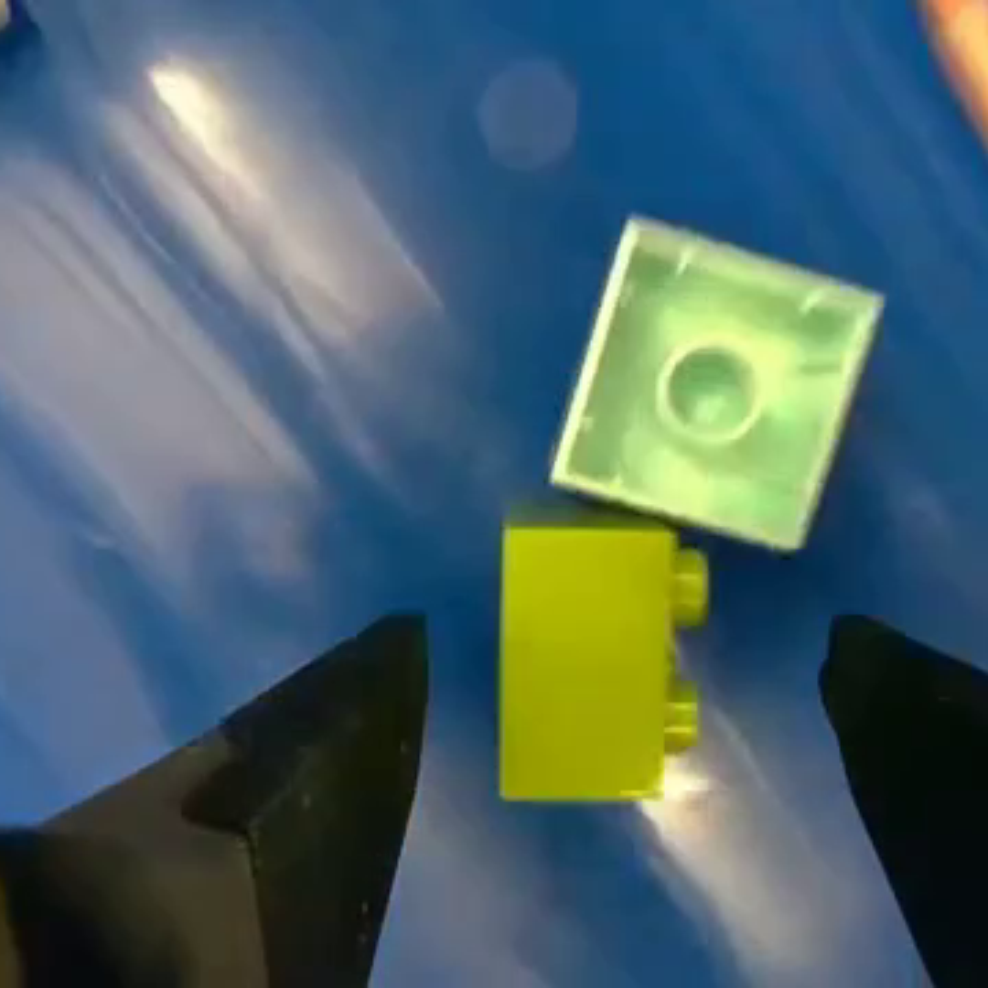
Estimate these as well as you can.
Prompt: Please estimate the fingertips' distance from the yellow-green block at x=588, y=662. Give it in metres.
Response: 0.014

